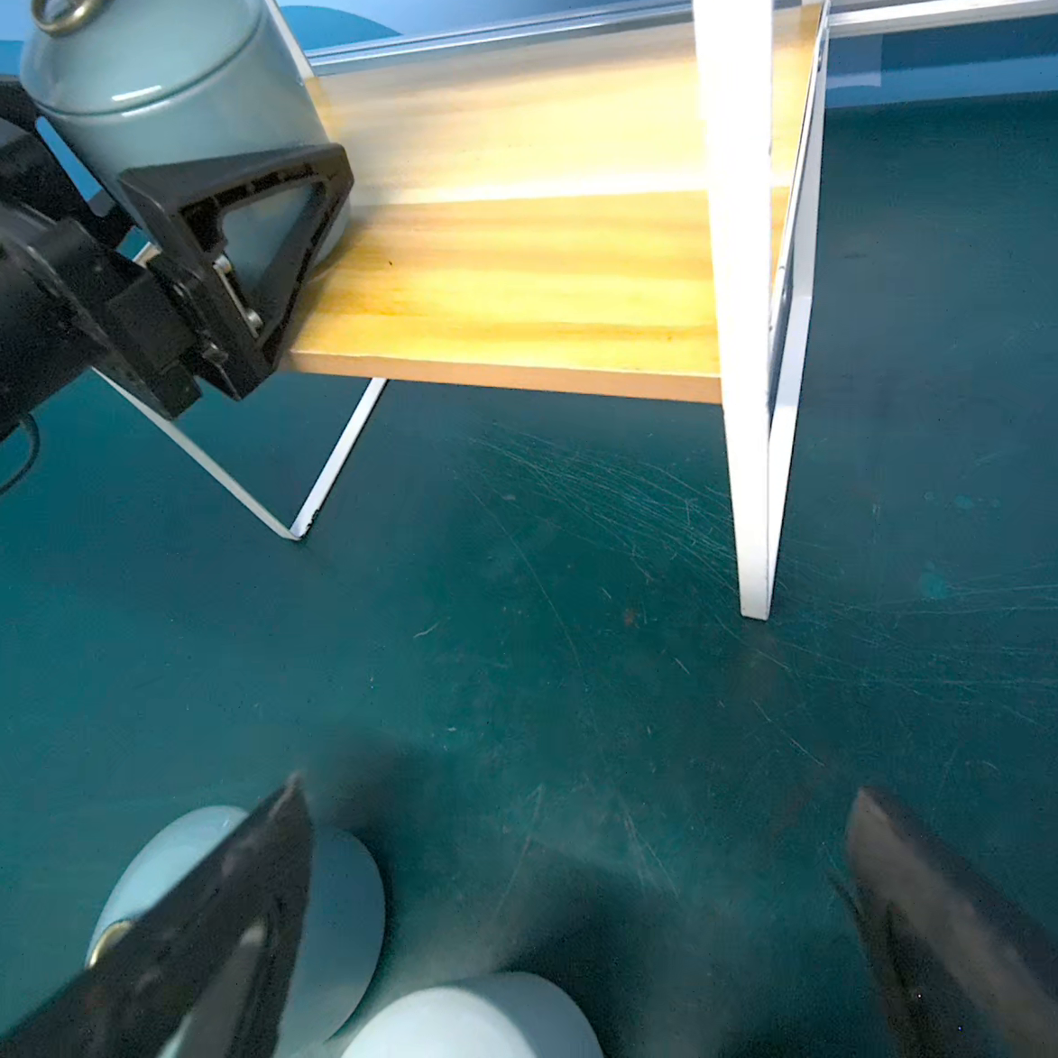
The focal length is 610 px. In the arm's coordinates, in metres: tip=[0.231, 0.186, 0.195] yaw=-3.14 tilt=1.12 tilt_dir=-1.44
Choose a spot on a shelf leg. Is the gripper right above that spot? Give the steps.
Shelf leg: pixel (282, 529)
Spot straight below the gripper: (684, 924)
Gap right in the image: about -0.236 m
Gap up in the image: about 0.198 m
Image right, in the arm's axes = (cos(yaw), sin(yaw)) = (cos(-3.14), sin(-3.14)) = (-1.000, -0.002)
Image up, in the arm's axes = (-sin(yaw), cos(yaw)) = (0.002, -1.000)
Move = gap right * image right + gap up * image up = -0.236 * (-1.000, -0.002) + 0.198 * (0.002, -1.000) = (0.236, -0.198) m
Target = tip + move = (0.231, 0.186) + (0.236, -0.198) = (0.467, -0.012) m
Distance to move = sqrt(0.236^2 + (-0.198)^2) = 0.308 m
Lined up (within 0.02 m)? 0.308 >= 0.02, so no
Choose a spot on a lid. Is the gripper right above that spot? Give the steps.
Lid: pixel (180, 23)
Spot straight below the gripper: (684, 924)
Gap right in the image: about -0.109 m
Gap up in the image: about 0.201 m
Image right, in the arm's axes = (cos(yaw), sin(yaw)) = (cos(-3.14), sin(-3.14)) = (-1.000, -0.002)
Image up, in the arm's axes = (-sin(yaw), cos(yaw)) = (0.002, -1.000)
Move = gap right * image right + gap up * image up = -0.109 * (-1.000, -0.002) + 0.201 * (0.002, -1.000) = (0.109, -0.201) m
Target = tip + move = (0.231, 0.186) + (0.109, -0.201) = (0.340, -0.015) m
Distance to move = sqrt(0.109^2 + (-0.201)^2) = 0.229 m
Lined up (within 0.02 m)? 0.229 >= 0.02, so no
